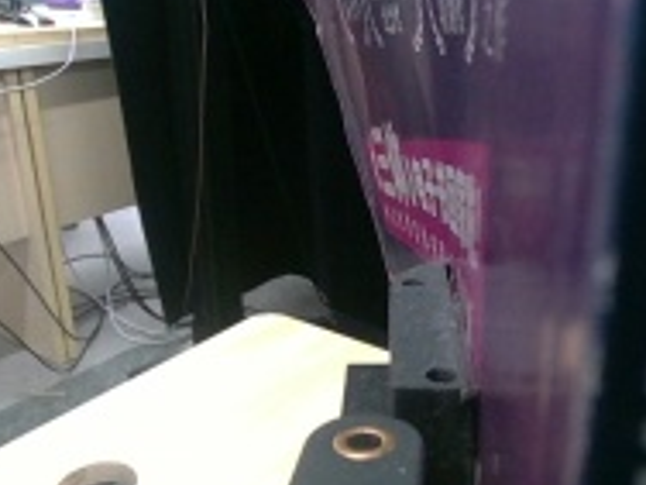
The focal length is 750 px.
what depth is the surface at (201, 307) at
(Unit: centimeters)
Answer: 164.8 cm.
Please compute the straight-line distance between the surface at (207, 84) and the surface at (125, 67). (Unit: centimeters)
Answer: 15.3 cm.
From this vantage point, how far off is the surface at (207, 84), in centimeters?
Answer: 148.7 cm.
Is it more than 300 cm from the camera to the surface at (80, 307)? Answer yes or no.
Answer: No.
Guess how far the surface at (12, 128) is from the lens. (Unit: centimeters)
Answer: 153.8 cm.
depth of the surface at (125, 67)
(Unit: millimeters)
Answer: 1431 mm.
